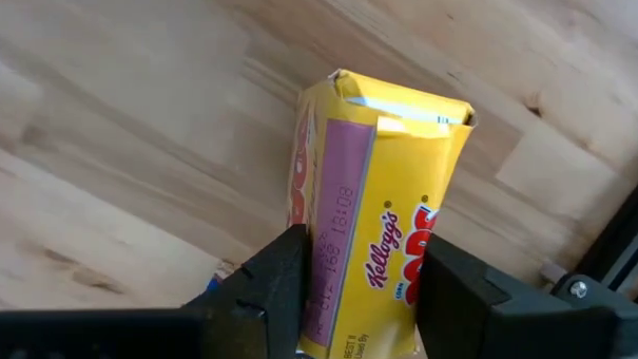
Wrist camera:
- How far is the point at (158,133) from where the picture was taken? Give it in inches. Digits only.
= 7.9
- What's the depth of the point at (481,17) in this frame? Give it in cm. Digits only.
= 19.6
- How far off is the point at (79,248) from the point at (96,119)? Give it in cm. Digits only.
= 8.1
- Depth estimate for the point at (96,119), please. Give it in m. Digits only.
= 0.198
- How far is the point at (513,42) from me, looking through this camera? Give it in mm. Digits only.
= 200
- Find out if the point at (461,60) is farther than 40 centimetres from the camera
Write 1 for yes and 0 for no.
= 0
